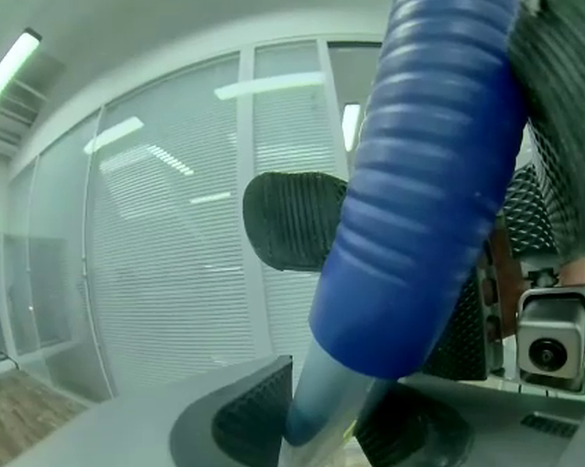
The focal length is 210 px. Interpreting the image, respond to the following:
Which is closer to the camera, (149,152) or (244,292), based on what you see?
(244,292)

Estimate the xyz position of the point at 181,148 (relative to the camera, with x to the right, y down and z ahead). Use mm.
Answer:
(-647, -502, 1132)

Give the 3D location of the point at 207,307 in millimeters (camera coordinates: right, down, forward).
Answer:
(-438, 370, 994)

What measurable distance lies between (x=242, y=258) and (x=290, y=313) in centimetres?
35.0

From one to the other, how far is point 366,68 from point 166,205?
2.883 metres

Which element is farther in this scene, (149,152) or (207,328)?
(149,152)

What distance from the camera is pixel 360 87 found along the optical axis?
2.471m

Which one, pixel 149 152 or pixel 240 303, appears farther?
pixel 149 152

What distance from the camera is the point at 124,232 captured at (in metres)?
1.128

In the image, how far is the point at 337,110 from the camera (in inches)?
39.92

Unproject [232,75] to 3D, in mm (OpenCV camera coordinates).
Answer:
(-392, -993, 1151)

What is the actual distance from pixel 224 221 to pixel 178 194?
13.05 inches

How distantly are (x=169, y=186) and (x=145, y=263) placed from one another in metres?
0.455

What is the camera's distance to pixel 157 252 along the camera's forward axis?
1076 mm

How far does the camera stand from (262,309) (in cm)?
95.1

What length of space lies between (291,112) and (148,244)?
107.2 cm

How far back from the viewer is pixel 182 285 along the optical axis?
1.028 m

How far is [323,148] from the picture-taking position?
1.008 metres

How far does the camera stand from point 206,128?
112.1 cm

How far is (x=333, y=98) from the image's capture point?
3.368 ft

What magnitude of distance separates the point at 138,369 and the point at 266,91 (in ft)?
6.061
